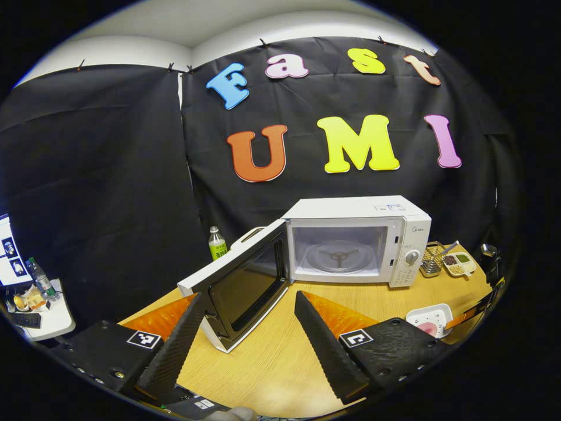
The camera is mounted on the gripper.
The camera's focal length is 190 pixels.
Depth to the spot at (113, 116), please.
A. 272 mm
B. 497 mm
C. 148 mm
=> B
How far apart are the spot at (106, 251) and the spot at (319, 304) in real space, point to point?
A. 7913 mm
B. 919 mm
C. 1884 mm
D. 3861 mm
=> B
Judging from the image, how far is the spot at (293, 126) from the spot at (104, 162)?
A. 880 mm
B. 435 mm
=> A
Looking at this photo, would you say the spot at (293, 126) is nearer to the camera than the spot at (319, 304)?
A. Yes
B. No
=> B
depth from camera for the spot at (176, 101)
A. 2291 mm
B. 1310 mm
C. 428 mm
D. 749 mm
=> D
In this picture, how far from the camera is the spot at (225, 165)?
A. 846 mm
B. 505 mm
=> A
